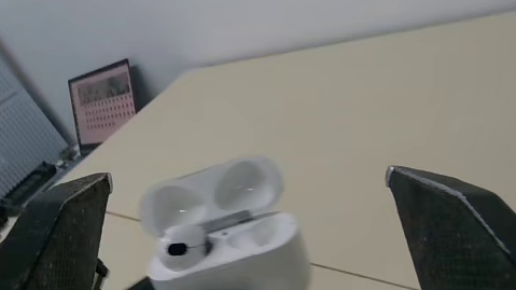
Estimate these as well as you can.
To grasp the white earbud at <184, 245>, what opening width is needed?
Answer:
16 mm
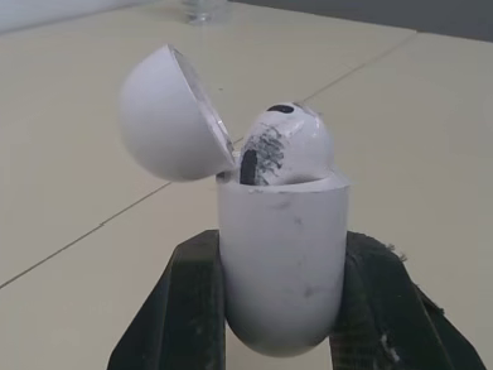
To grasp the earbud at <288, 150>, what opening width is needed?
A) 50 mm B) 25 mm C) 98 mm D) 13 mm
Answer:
D) 13 mm
